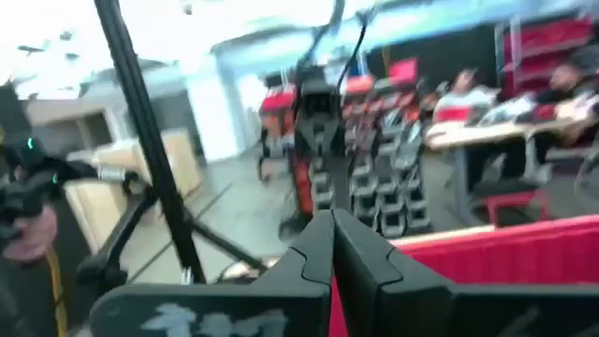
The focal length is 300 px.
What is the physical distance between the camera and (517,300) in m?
0.03

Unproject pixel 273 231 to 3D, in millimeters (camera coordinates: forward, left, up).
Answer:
(3072, 273, -621)

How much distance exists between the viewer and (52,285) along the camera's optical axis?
2051 mm

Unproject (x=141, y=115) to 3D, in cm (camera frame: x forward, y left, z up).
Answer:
(60.7, 32.1, 11.1)

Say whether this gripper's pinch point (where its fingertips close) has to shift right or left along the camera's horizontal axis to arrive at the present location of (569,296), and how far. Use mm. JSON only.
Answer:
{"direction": "right", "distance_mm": 20}

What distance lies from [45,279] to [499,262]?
8.630 ft

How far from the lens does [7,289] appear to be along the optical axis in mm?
1841

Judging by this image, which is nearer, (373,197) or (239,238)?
(373,197)

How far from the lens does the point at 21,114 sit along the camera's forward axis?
2.00 meters

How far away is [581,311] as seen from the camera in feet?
0.11

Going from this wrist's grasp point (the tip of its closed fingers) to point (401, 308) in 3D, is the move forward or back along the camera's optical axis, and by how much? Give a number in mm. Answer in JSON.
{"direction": "back", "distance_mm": 60}

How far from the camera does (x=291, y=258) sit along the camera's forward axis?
0.07 metres

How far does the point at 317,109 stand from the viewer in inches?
19.47

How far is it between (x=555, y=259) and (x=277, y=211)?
3215 mm

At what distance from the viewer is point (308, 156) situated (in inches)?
18.59

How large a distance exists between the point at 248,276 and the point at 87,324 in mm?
2281

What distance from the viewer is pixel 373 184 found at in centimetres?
231.3

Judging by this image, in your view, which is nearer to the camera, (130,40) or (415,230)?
(130,40)

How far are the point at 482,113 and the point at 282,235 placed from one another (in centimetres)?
208.4

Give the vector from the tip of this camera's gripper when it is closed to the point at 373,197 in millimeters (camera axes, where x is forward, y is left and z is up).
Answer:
(2224, -554, -187)

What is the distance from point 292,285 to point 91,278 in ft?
2.85

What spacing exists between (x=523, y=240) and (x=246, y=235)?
2.89 m

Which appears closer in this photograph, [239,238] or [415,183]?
[415,183]

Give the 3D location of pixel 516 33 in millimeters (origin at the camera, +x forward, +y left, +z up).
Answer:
(3810, -2744, 1747)

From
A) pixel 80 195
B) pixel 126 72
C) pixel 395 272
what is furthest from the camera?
pixel 80 195

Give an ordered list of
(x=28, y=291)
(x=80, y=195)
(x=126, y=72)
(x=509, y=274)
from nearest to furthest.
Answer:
(x=509, y=274) → (x=126, y=72) → (x=28, y=291) → (x=80, y=195)

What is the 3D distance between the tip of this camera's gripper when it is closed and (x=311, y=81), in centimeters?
43.7
